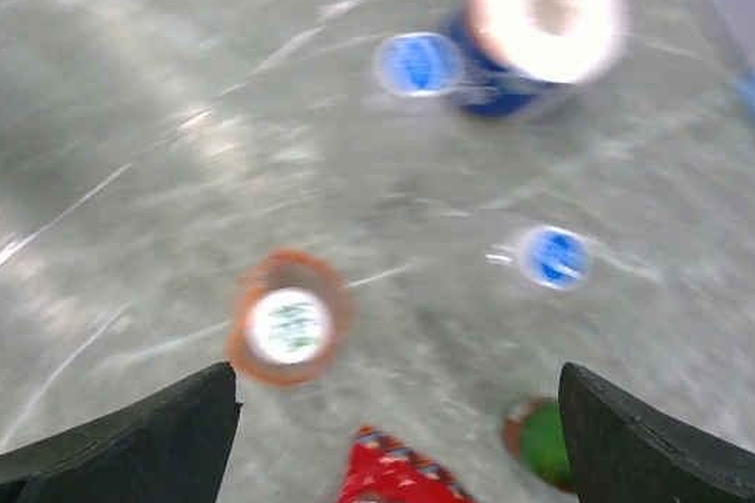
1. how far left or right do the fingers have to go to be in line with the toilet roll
Right by 0.084m
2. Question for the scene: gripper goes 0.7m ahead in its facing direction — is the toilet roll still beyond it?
No
